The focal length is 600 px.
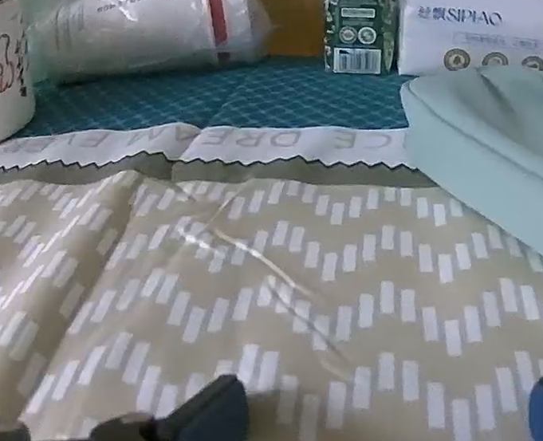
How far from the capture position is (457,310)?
174 millimetres

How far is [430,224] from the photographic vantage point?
0.700 ft

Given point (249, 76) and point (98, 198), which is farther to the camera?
point (249, 76)

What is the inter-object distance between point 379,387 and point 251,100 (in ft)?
0.719

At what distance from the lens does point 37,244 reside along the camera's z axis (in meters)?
0.222

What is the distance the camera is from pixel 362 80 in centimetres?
36.4

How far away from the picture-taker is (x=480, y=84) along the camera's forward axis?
9.55 inches

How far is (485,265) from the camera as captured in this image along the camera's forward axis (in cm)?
19.0

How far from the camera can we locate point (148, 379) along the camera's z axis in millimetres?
159

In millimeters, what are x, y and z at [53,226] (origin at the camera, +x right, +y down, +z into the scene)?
(-90, 2, 231)

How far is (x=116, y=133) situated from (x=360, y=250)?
164 millimetres

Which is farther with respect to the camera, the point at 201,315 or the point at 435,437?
the point at 201,315

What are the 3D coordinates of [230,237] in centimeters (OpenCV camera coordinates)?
(-1.5, 0.6, 21.5)

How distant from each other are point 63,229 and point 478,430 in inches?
6.56

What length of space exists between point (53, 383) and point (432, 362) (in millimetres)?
110

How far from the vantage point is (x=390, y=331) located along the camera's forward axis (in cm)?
17.0

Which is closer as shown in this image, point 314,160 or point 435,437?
point 435,437

